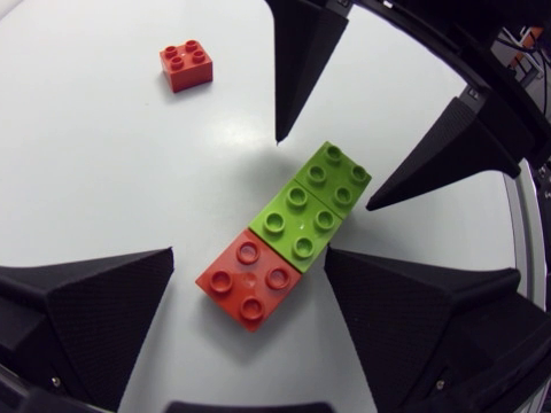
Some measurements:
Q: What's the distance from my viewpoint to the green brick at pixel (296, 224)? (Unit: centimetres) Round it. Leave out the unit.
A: 11
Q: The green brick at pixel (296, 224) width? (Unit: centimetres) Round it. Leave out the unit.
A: 3
